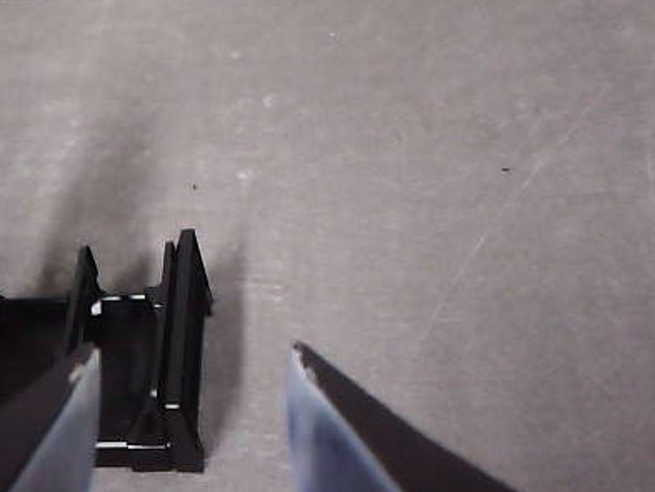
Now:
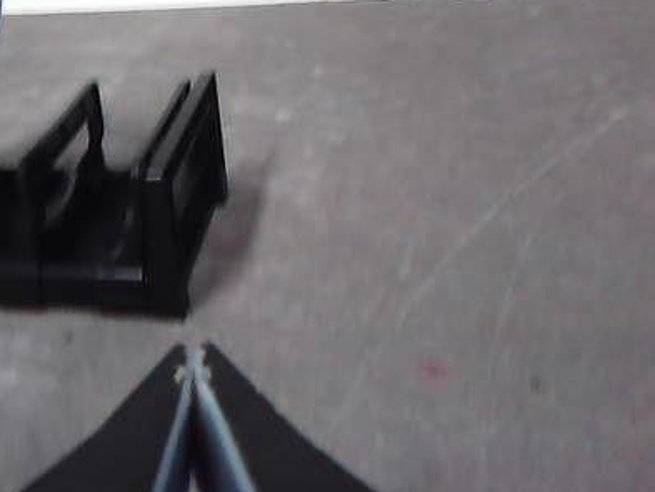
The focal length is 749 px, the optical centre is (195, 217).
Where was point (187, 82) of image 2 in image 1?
[171, 245]
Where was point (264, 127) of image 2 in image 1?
[229, 194]
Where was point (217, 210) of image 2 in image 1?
[206, 326]
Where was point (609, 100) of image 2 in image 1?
[536, 141]
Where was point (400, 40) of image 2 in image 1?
[343, 45]
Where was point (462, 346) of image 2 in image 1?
hidden
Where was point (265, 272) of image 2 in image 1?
[261, 403]
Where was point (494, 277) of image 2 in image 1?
[445, 397]
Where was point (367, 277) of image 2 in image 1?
hidden
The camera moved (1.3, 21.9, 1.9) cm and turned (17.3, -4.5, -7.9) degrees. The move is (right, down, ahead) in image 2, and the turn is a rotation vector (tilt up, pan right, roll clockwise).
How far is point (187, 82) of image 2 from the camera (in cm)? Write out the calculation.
Same point in image 1: (171, 245)
Lens distortion: small
Without the rotation = (171, 245) rotated by (-17.3, 4.5, 7.9) degrees = (210, 481)
Disparity in y = 481 - 82 = 399 px
Pixels from centre = 481 - 217 = 264 px
Depth = (focal length × move down - pixels from centre × move ahead) / disparity = (749 × 21.9 - 264 × 1.9) / 399 = (16403.1 - 501.6) / 399 = 15901.5 / 399 = 39.9 cm
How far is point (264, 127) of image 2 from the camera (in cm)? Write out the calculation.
Same point in image 1: (229, 194)
Lens distortion: small
Without the rotation = (229, 194) rotated by (-17.3, 4.5, 7.9) degrees = (278, 435)
Disparity in y = 435 - 127 = 308 px
Pixels from centre = 435 - 217 = 218 px
Depth = (focal length × move down - pixels from centre × move ahead) / disparity = (749 × 21.9 - 218 × 1.9) / 308 = (16403.1 - 414.2) / 308 = 15988.9 / 308 = 51.9 cm
